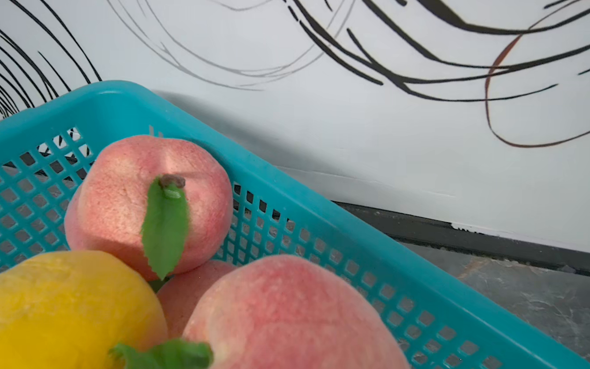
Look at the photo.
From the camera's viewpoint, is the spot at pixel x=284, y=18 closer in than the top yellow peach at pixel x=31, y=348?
no
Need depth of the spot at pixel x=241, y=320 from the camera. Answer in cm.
about 6.9 cm
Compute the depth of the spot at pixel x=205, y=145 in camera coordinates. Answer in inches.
about 7.5 in
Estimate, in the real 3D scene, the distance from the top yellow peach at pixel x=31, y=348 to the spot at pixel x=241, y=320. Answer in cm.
about 6.9 cm
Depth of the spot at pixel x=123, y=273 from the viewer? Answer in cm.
about 11.2 cm
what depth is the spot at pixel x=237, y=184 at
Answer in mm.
about 192 mm
